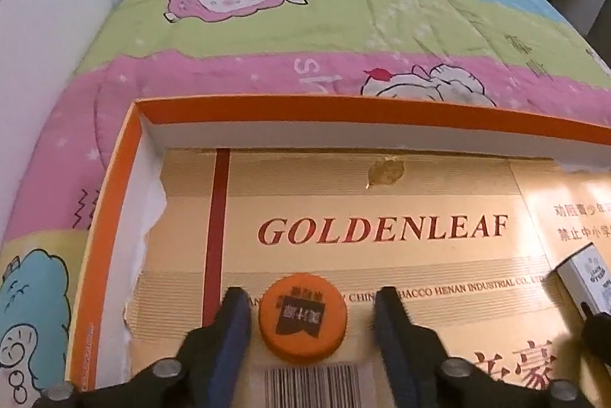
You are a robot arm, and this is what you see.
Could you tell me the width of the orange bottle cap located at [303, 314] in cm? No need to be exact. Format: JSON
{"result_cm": 3}
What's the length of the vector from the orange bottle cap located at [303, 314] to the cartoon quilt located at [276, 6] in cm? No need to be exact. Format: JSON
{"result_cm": 24}
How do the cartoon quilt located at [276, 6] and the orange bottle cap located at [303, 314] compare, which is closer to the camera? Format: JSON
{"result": "orange bottle cap"}
